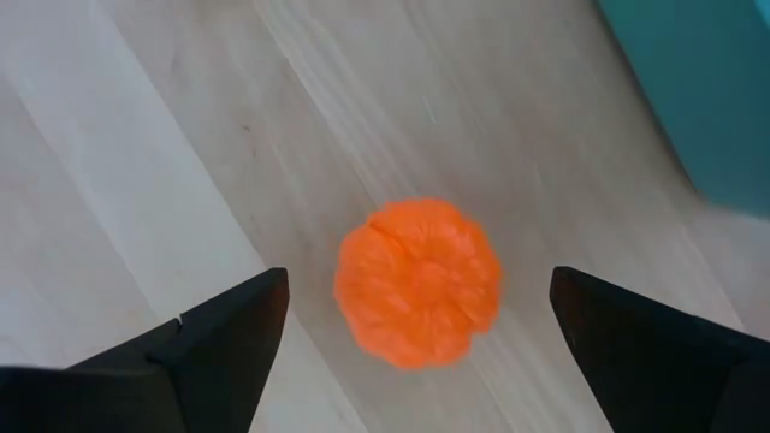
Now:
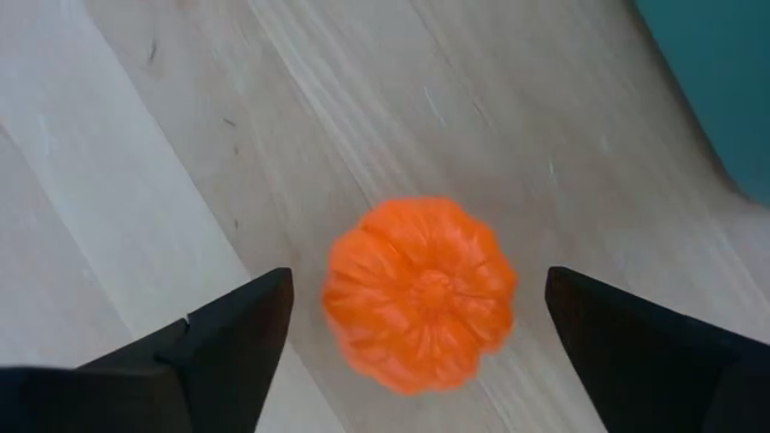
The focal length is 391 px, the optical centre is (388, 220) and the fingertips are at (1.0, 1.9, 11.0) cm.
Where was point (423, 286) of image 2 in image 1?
[422, 276]
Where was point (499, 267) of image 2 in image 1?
[487, 260]
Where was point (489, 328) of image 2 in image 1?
[478, 312]
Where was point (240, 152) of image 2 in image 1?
[257, 154]
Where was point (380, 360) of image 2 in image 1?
[385, 340]
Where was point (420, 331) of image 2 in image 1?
[420, 315]
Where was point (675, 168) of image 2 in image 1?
[643, 171]
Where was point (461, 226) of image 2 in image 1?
[455, 224]
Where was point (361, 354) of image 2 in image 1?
[369, 335]
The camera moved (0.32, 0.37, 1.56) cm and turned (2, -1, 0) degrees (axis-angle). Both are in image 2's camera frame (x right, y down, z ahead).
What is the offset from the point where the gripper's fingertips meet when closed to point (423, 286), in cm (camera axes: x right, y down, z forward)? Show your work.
In image 1: (422, 276)
Lens distortion: small
Without the rotation = (422, 276) rotated by (-2, 1, 0) degrees = (429, 290)
Shift in x = 429 − 423 = 6 px, too small to triangulate
Depth ≈ 9.1 cm
Right of the camera = (x − centre x) × depth ÷ focal length = (423 − 388) × 9.1 ÷ 391 = 0.8 cm
Down from the camera = (y − centre y) × depth ÷ focal length = (286 − 220) × 9.1 ÷ 391 = 1.5 cm
Offset = (right, down, depth) − fingertips = (0.8, 1.5, 9.1) − (1.0, 1.9, 11.0) = (-0.2, -0.4, -1.9) cm
Would the fingertips close on that exact spot? yes
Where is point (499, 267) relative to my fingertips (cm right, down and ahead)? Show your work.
In image 1: (487, 260)
Lens distortion: small
Without the rotation = (487, 260) rotated by (-2, 1, 0) degrees = (495, 274)
Shift in y = 274 − 267 = 7 px, too small to triangulate
Depth ≈ 9.7 cm
Right of the camera = (x − centre x) × depth ÷ focal length = (499 − 388) × 9.7 ÷ 391 = 2.8 cm
Down from the camera = (y − centre y) × depth ÷ focal length = (267 − 220) × 9.7 ÷ 391 = 1.2 cm
Offset = (right, down, depth) − fingertips = (2.8, 1.2, 9.7) − (1.0, 1.9, 11.0) = (1.8, -0.7, -1.3) cm
Would the fingertips close on that exact spot? maybe
